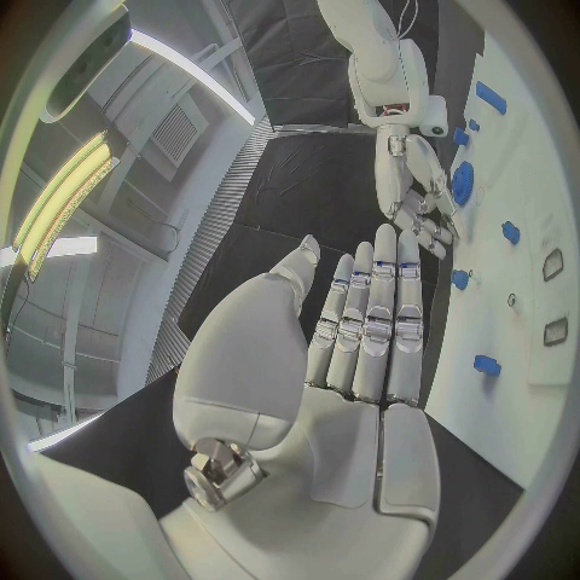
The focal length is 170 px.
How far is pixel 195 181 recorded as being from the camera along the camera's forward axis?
152.8cm

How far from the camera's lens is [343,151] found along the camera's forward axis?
935mm

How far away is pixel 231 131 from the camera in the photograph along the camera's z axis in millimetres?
1639

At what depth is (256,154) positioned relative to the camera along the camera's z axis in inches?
52.95

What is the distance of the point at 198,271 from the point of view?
1.22 metres

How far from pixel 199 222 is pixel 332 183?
130.0 cm

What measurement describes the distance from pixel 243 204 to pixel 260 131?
37.23 inches

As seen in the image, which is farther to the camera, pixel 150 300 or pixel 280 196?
pixel 150 300

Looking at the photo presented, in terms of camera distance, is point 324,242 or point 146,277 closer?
point 324,242

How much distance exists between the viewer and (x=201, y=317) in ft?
3.33

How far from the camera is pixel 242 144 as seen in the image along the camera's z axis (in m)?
1.62

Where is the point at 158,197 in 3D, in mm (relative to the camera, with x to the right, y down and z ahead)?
(-1565, -884, 1424)

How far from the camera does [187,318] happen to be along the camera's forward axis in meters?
1.07

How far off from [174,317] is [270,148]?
1.47 metres

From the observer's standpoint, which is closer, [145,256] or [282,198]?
[282,198]

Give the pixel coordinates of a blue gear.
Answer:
(462, 180)

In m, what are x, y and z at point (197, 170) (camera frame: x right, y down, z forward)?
(-1.116, -1.136, 1.541)

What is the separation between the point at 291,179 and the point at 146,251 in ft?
5.10
